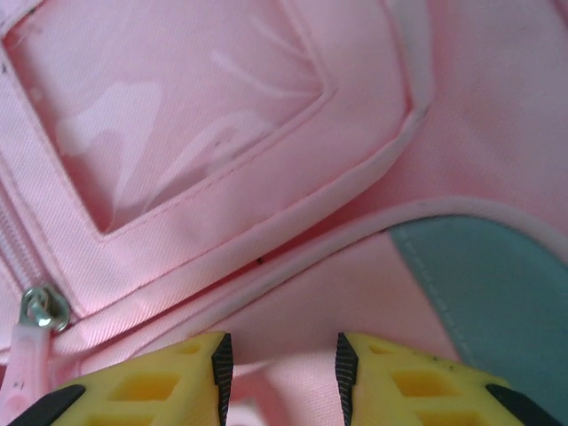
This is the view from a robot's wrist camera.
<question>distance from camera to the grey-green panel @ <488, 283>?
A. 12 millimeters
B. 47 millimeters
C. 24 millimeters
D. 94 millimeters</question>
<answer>D. 94 millimeters</answer>
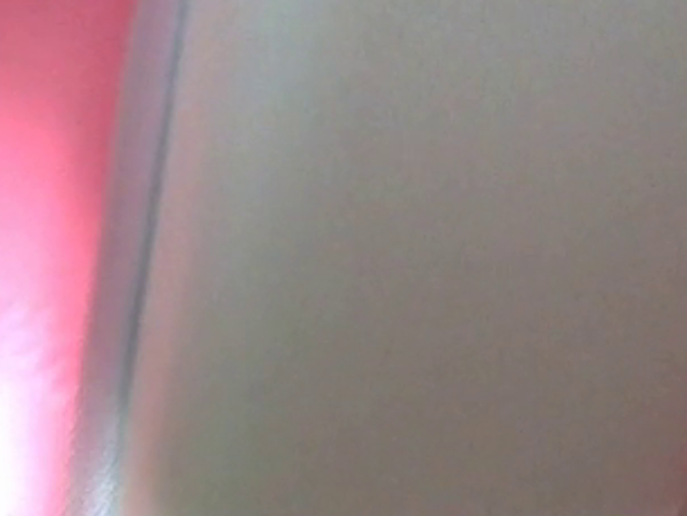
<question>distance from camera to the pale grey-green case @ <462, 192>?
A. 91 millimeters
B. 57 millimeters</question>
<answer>A. 91 millimeters</answer>
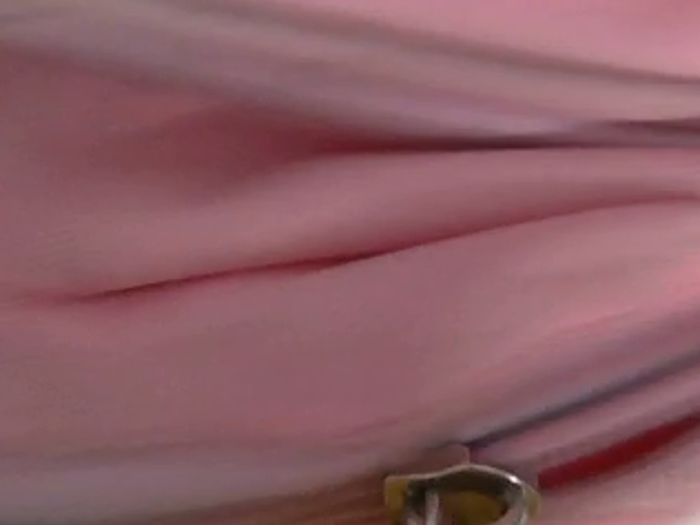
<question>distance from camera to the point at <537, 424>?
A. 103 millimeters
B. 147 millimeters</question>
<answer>B. 147 millimeters</answer>
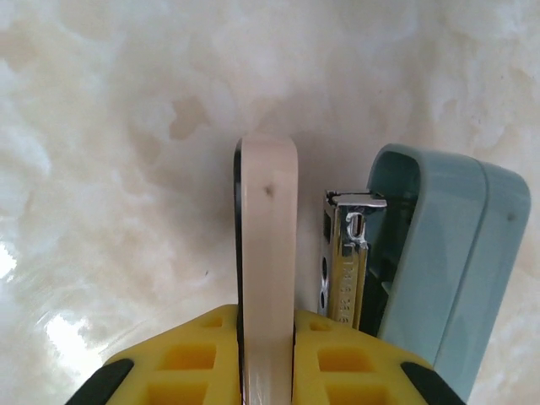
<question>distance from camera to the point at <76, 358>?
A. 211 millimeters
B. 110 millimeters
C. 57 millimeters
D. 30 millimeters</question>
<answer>B. 110 millimeters</answer>
